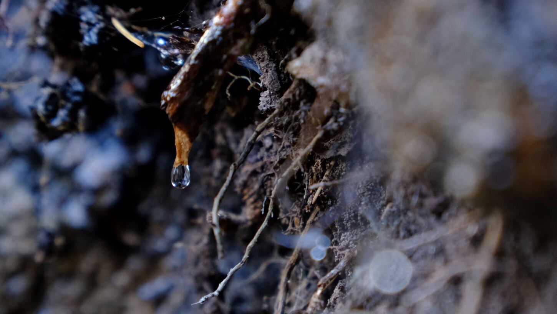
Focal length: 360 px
<question>camera to the fine root near x=267, y=217 distance pls</question>
<answer>7.7 centimetres</answer>
